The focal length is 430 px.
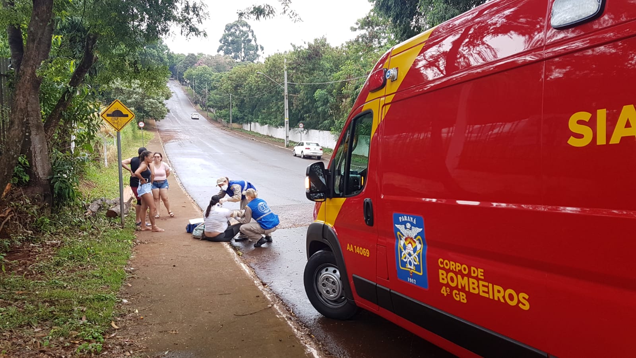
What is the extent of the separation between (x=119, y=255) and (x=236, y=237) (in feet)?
7.44

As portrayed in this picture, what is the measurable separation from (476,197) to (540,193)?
418 millimetres

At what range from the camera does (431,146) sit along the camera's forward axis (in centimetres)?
293

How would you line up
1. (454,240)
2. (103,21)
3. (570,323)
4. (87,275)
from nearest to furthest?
1. (570,323)
2. (454,240)
3. (87,275)
4. (103,21)

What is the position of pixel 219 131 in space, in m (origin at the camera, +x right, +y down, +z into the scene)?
(-12.81, -6.13, 55.84)

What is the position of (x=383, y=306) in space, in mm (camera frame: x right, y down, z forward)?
(544, 1050, 3547)

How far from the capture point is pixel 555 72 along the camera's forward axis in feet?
7.11

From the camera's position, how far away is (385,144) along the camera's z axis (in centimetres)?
344

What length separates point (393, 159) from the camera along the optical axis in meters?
3.33

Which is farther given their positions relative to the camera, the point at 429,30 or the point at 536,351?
the point at 429,30

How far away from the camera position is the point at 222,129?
2381 inches

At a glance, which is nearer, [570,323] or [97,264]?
[570,323]

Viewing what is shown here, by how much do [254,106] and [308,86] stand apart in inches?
747

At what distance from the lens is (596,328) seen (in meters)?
2.01

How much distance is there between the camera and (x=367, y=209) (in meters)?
3.61

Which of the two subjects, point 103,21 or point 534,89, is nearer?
point 534,89

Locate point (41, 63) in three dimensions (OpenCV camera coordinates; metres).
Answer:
(-4.52, -1.88, 7.02)

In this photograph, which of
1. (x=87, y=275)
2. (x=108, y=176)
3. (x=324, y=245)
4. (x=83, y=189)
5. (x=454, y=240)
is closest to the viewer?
(x=454, y=240)

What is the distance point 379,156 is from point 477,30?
1219 millimetres

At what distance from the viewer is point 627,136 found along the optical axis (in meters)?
1.83

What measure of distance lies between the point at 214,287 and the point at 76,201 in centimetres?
417

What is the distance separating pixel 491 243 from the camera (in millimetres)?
2500

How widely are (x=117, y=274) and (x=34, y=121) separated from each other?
3216 millimetres
